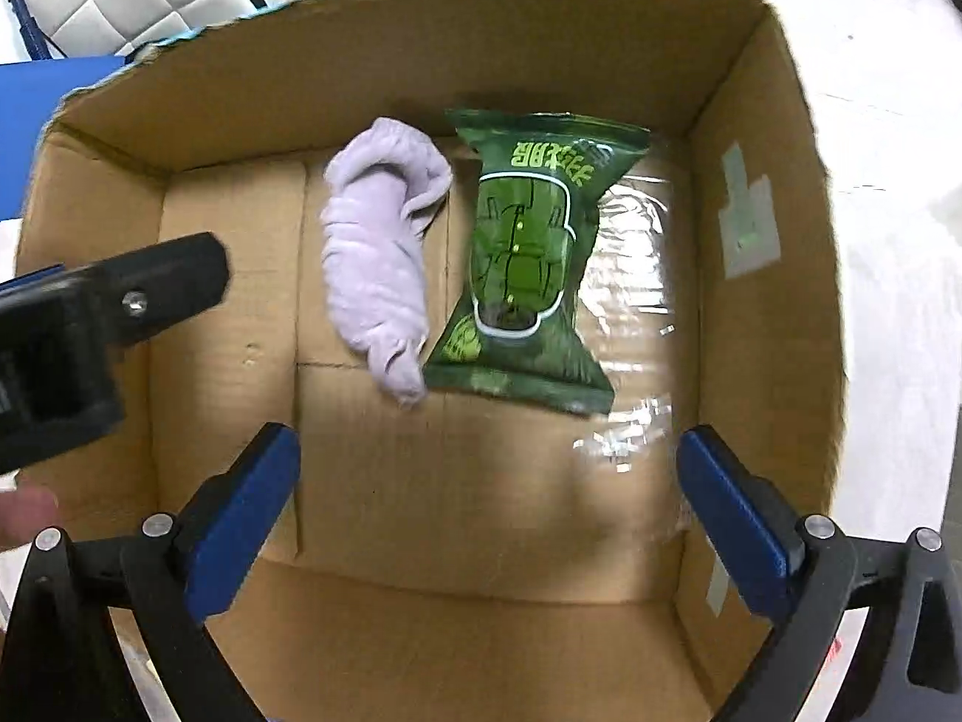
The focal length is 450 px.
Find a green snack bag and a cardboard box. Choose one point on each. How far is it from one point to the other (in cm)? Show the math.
Green snack bag: pixel (525, 157), depth ≈ 16.2 cm
Cardboard box: pixel (459, 584), depth ≈ 18.6 cm
Difference in the image plane ≈ 19.2 cm
Depth difference = 18.6 − 16.2 = 2.4 cm
Straight-line distance = √(difference in the image plane² + depth difference²) = √(19.2² + 2.4²) = 19.3 cm
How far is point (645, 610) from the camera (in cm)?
17.7
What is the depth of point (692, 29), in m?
0.115
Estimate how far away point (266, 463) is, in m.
0.085
